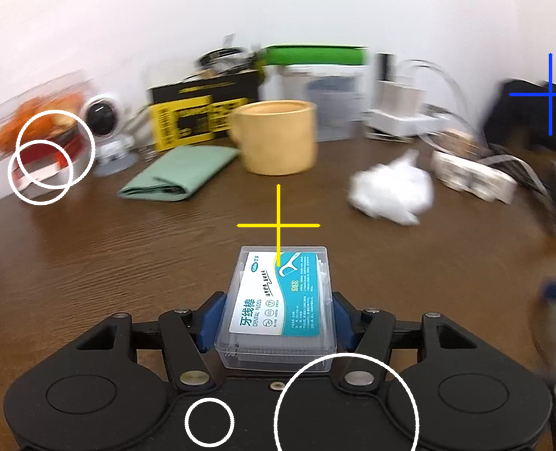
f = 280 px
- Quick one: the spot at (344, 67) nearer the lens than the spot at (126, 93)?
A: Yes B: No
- A
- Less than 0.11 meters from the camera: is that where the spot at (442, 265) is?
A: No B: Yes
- A
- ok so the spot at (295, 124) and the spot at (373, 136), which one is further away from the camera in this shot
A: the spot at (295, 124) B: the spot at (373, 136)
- B
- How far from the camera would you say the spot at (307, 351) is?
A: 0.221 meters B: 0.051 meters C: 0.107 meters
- C
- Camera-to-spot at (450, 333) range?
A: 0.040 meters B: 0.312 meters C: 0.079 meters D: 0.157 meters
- C
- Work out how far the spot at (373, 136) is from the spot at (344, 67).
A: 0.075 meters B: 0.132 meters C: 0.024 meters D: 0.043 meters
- B
